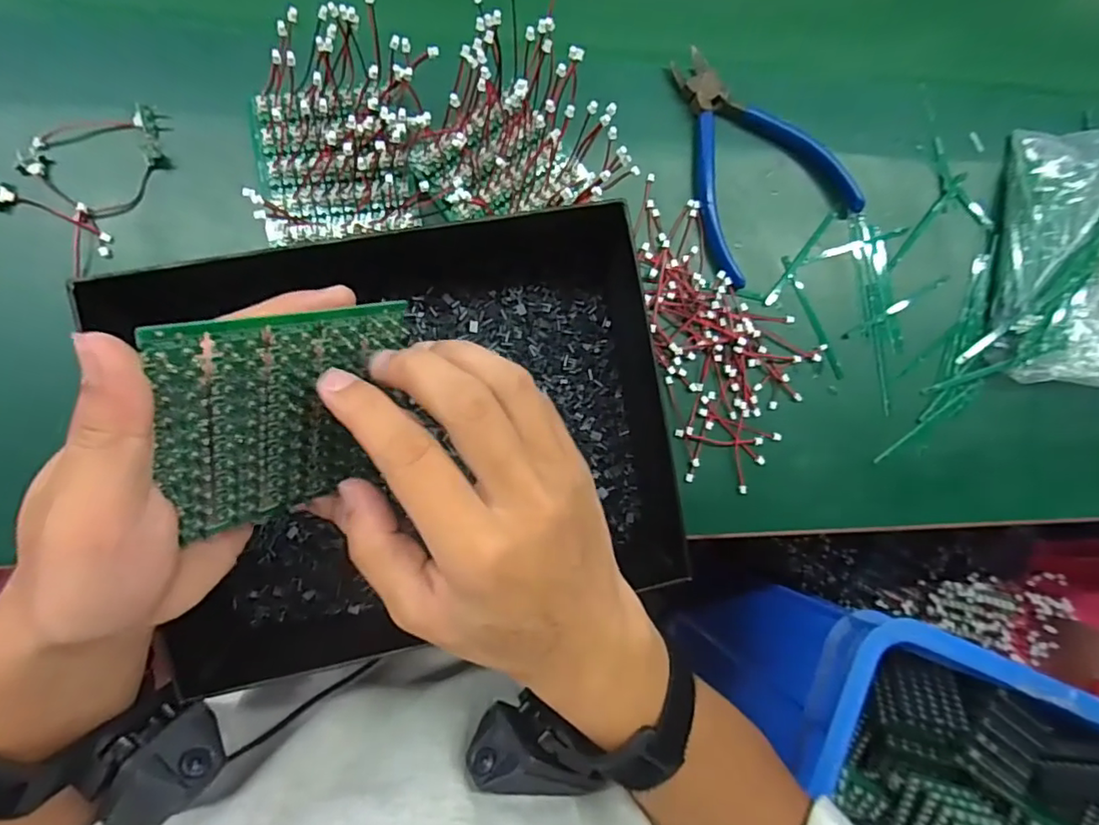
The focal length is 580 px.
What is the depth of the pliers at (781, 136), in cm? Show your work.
Edges: (692, 47), (741, 288)
Actual size parallel to the image plane ~ 15.4 cm
Size in pixels = sqrt((741 - 692)**2 + (288 - 47)**2) = 246 px
Distance = focal length * actual size / size in pixels = 580 * 15.4 / 246 = 36.3 cm
